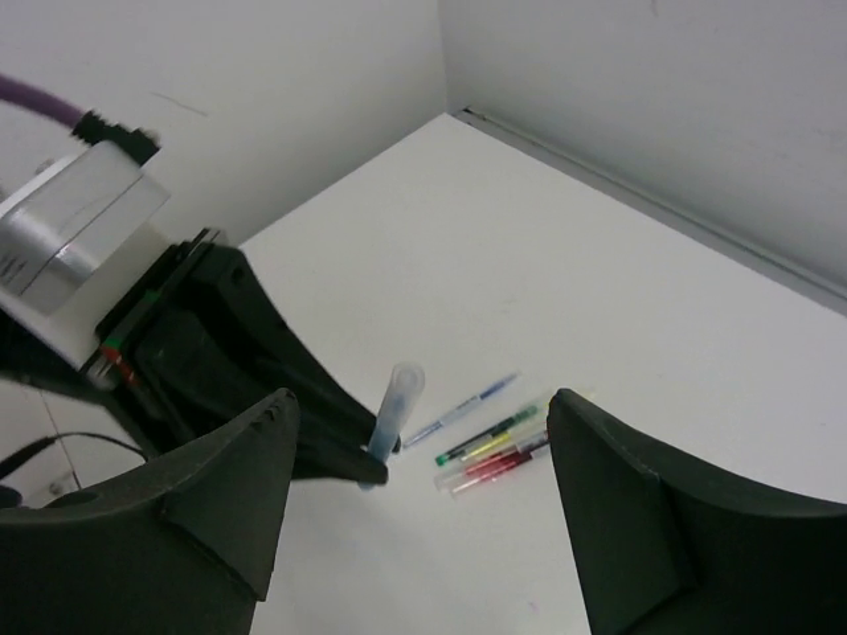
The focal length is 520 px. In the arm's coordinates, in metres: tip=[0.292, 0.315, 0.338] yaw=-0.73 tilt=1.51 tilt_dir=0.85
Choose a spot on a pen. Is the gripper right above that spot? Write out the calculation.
Pen: at (469, 404)
Spot straight below the gripper: (485, 612)
Error right in the image ≈ -0.002 m
Error up in the image ≈ 0.190 m
Image right, in the arm's axes = (cos(yaw), sin(yaw)) = (cos(-0.73), sin(-0.73)) = (0.745, -0.667)
Image up, in the arm's axes = (-sin(yaw), cos(yaw)) = (0.667, 0.745)
Move = error right × image right + error up × image up = -0.002 × (0.745, -0.667) + 0.190 × (0.667, 0.745) = (0.125, 0.143) m
Target = tip + move = (0.292, 0.315) + (0.125, 0.143) = (0.417, 0.458) m
Distance to move = √(0.125² + 0.143²) = 0.190 m
Lined up (within 0.02 m)? 0.190 ≥ 0.02, so no
